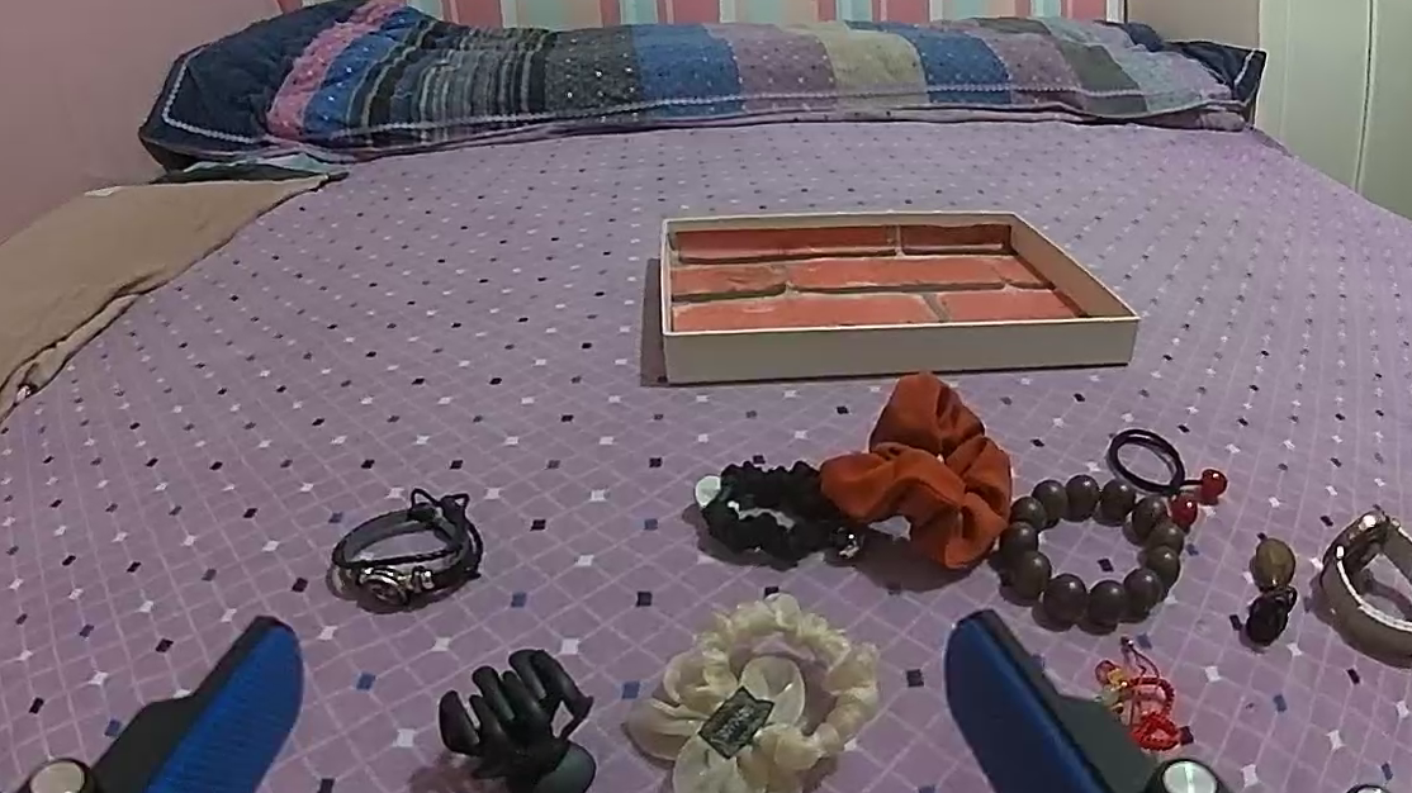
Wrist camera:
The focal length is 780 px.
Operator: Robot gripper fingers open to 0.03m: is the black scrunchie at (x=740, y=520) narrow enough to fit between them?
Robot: no
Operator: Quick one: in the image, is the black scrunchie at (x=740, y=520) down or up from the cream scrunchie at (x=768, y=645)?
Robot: up
